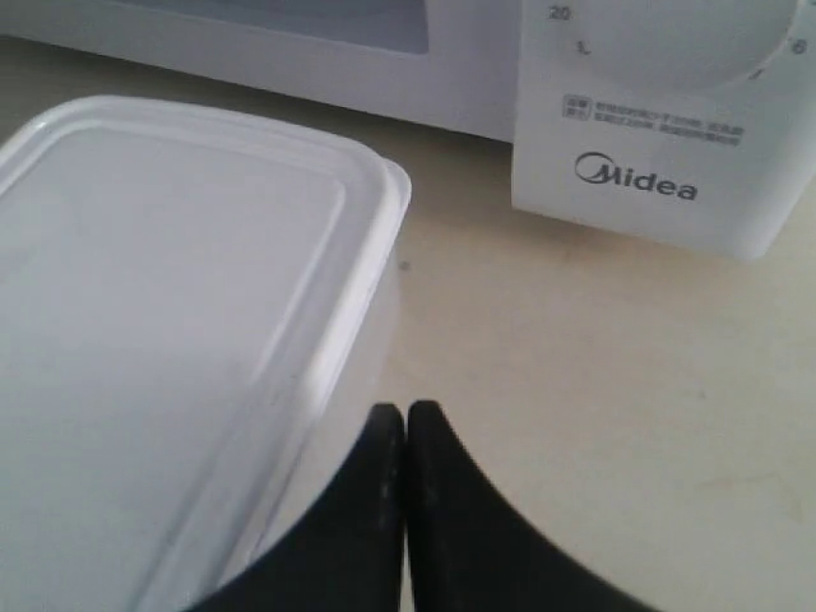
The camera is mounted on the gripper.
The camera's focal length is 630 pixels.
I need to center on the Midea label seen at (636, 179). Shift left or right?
right
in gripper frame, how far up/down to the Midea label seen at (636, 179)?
0.032 metres up
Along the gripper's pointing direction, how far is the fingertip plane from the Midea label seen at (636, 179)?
0.092 metres
